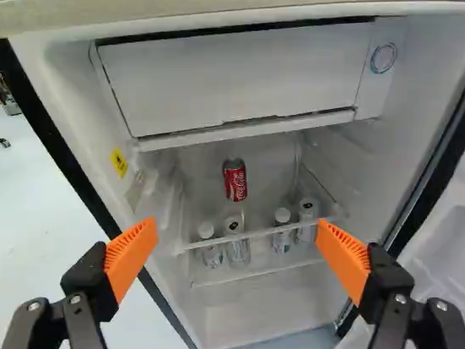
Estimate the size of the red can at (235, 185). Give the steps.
Actual size: about 11.3 cm
Edges: (233, 159), (237, 201)
Apparent size = sqrt((237 - 233)^2 + (201 - 159)^2) = 42 px
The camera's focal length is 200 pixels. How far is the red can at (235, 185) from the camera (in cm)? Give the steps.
Distance = focal length * actual size / apparent size = 200 * 11.3 / 42 = 53.8 cm
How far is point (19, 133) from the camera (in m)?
2.40
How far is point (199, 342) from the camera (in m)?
0.53
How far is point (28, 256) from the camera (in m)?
0.92
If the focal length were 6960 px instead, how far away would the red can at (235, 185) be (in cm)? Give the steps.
Distance = focal length * actual size / apparent size = 6960 * 11.3 / 42 = 1872.6 cm
